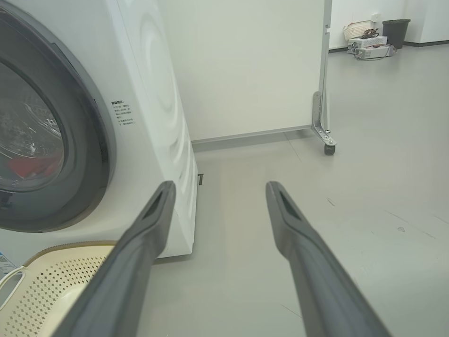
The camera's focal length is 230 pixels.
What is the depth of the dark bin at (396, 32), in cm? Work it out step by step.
Physical size ≈ 28.2 cm
Edge pixels: (396, 20), (396, 48)
Size in pixels = 48 - 20 = 28 px
Distance from the camera = focal length * physical size / size in pixels = 230 * 28.2 / 28 = 231.6 cm
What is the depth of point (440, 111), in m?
1.23
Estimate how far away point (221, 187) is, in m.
0.98
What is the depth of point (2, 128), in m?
0.51
